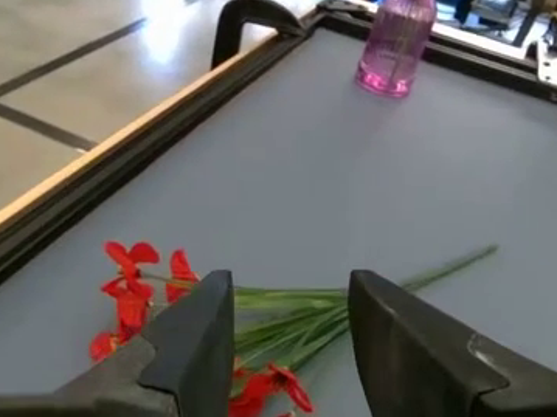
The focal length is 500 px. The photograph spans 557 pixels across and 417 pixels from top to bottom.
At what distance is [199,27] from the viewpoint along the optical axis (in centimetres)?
298.1

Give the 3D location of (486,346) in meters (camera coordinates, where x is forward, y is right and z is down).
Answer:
(0.072, 0.029, 0.019)

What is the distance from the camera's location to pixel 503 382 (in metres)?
0.06

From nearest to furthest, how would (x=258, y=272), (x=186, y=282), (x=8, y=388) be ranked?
(x=8, y=388), (x=186, y=282), (x=258, y=272)

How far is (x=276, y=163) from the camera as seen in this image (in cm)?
41.0

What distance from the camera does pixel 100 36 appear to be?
2.62 m

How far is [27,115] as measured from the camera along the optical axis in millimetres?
1928

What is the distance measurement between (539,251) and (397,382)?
1.165 ft

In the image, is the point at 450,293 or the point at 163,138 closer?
the point at 450,293

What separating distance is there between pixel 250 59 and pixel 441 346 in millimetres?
495

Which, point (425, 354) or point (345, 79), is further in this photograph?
point (345, 79)

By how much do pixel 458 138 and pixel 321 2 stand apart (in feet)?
1.06

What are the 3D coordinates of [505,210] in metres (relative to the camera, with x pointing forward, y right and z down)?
(0.424, 0.185, 0.001)

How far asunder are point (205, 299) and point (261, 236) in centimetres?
24.9

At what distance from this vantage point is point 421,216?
39.4cm

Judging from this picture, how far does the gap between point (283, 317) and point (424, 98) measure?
1.242 feet

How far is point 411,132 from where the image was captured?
49.9 centimetres

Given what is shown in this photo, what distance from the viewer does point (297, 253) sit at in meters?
0.33

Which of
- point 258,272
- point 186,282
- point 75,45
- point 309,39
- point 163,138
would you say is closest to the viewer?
point 186,282

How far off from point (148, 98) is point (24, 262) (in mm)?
2048

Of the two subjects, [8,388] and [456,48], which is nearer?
[8,388]

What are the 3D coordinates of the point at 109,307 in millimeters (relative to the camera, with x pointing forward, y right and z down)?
(266, -92, 54)

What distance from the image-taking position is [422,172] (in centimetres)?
44.5
